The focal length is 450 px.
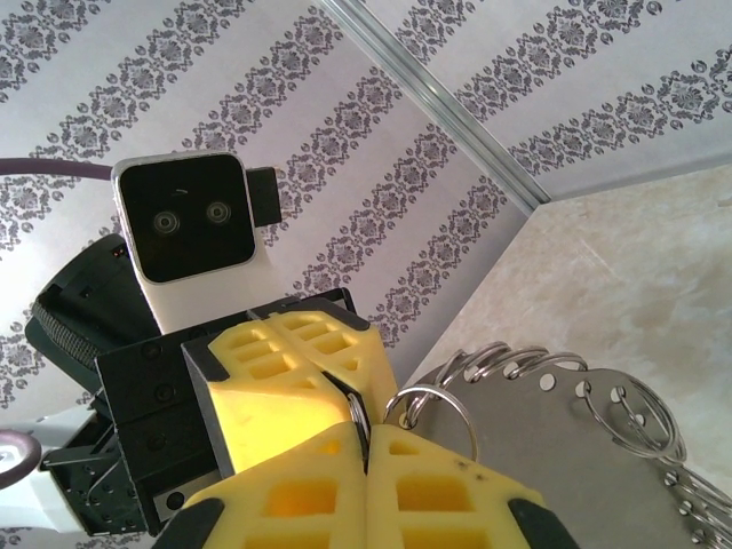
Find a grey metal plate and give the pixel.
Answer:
[561,458]

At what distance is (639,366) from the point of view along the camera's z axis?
1.274 feet

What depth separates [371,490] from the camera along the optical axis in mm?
66

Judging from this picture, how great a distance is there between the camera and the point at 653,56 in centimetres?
47.5

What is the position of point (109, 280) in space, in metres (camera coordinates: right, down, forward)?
(-0.122, 0.001, 0.212)

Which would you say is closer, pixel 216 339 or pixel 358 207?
pixel 216 339

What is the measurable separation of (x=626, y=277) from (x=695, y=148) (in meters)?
0.196

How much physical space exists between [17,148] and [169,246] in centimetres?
64.9

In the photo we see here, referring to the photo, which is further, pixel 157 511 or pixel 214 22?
pixel 214 22

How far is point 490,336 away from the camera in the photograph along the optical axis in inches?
24.42

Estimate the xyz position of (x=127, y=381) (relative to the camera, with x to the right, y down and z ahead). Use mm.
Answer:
(-79, 34, 148)

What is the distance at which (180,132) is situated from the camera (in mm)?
681

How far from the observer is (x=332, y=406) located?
0.327ft

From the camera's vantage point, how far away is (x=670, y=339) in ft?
1.256

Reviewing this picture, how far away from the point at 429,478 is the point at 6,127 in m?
0.790

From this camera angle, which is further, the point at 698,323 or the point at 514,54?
the point at 514,54

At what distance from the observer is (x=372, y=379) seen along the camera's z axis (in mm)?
111

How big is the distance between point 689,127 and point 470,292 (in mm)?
399
